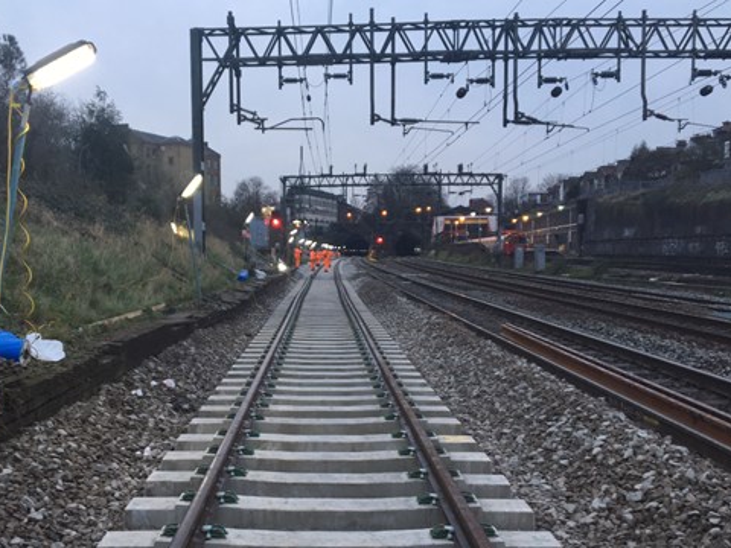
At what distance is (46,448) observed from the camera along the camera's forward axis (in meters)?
5.44

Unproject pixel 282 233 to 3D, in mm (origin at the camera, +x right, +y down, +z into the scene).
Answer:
(-6190, -2999, 51152)

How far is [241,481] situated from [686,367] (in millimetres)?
6361

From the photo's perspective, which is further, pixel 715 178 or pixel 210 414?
pixel 715 178

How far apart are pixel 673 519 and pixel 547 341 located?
7.00 metres

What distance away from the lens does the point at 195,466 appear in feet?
18.1

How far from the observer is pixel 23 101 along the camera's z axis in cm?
580

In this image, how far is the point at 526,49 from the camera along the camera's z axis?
2110 cm

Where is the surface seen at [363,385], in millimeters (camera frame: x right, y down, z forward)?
(-34, 1448, 8960)

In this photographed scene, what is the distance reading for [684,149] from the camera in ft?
267

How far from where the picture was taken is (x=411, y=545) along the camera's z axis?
420cm

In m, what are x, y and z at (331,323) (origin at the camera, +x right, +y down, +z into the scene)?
(-0.83, 1.19, 16.64)

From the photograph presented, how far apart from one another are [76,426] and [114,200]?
28284mm

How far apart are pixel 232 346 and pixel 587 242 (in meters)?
52.6

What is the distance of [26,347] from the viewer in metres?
6.43

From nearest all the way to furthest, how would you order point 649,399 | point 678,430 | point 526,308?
point 678,430
point 649,399
point 526,308

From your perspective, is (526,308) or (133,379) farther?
(526,308)

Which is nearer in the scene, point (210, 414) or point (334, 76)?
point (210, 414)

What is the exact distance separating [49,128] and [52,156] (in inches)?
223

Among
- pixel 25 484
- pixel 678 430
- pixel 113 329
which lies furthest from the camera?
pixel 113 329

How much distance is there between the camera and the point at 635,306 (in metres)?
17.5

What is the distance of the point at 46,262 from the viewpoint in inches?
456

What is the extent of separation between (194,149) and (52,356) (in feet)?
52.8
